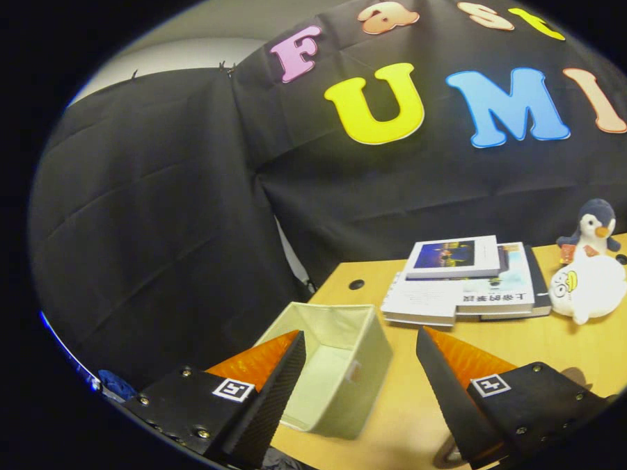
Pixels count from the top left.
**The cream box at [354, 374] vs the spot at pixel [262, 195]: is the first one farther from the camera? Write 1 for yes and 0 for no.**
0

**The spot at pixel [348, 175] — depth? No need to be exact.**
approx. 31in

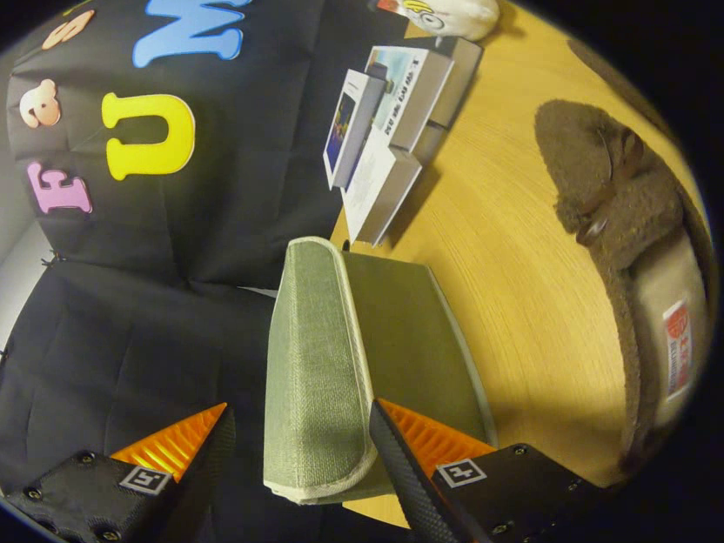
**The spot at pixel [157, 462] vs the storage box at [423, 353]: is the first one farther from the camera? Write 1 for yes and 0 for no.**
0

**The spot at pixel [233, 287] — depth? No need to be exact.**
approx. 39in

